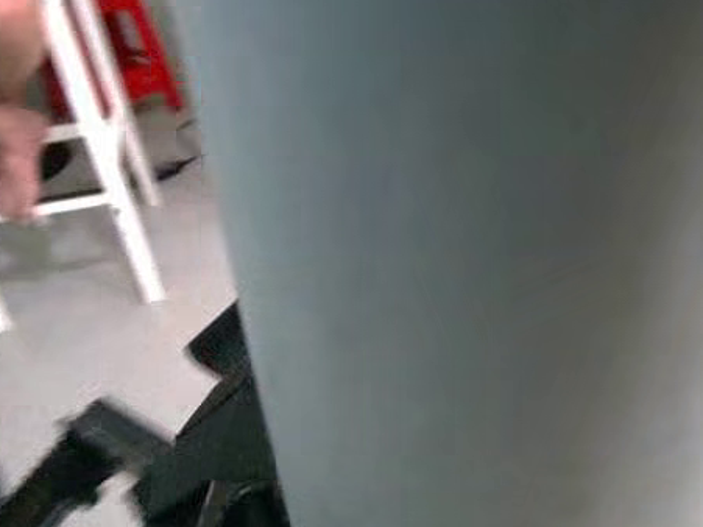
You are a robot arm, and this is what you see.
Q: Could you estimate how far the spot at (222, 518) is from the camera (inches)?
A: 2.6
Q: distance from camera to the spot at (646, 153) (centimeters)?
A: 3.7
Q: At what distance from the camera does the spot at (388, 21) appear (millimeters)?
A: 36
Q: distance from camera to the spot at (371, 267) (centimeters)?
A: 4.5
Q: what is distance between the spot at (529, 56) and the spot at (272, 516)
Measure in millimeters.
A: 53
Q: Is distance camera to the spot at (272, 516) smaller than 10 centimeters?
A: yes
